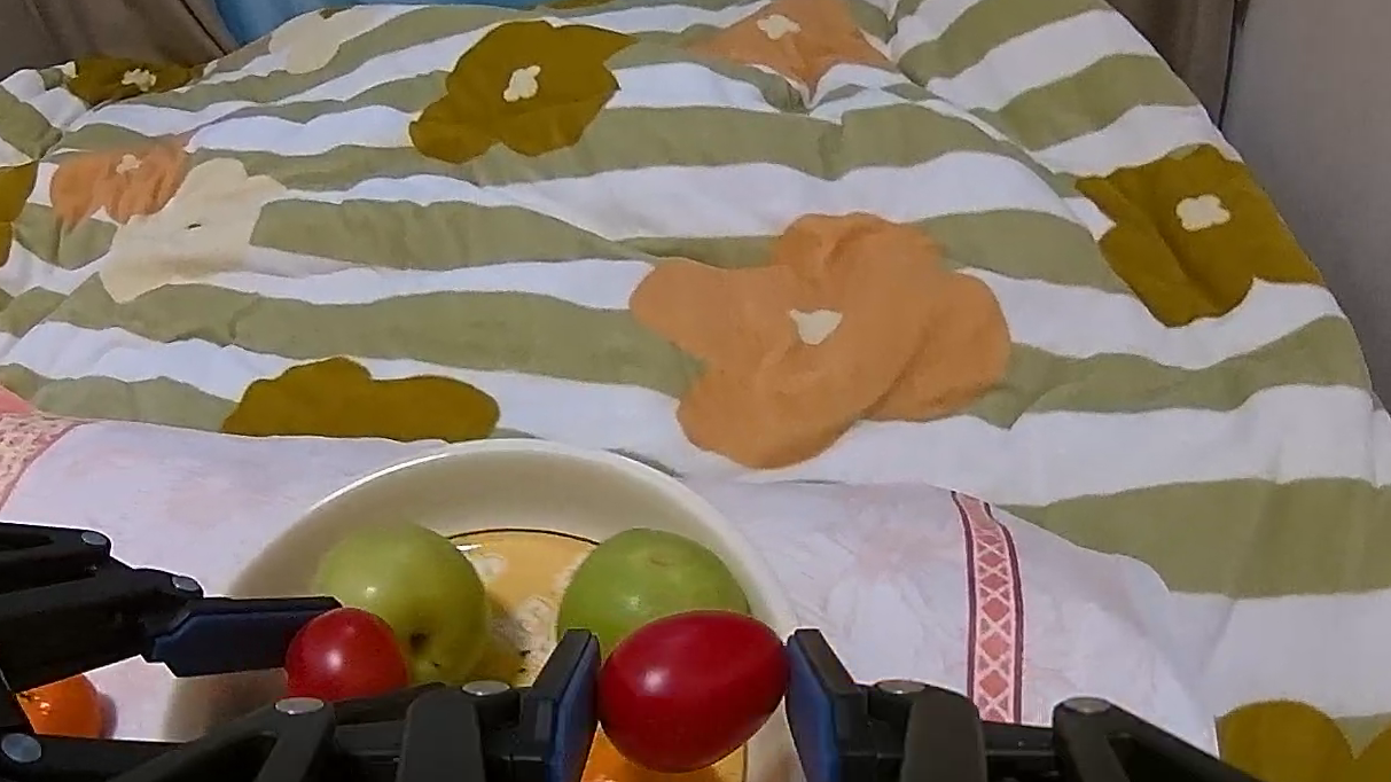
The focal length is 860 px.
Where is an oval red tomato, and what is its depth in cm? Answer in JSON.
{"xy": [688, 686], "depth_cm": 12.6}
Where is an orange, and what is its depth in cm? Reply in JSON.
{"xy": [64, 706], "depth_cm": 23.3}
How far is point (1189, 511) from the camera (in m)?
0.44
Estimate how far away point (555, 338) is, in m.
0.62
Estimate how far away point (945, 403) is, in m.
0.55
